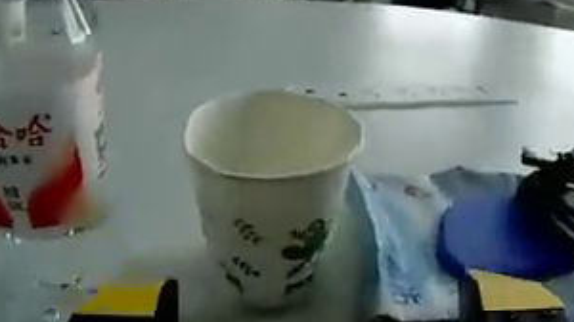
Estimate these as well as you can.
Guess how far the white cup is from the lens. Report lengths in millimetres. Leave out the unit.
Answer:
127
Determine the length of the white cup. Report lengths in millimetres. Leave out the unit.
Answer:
87
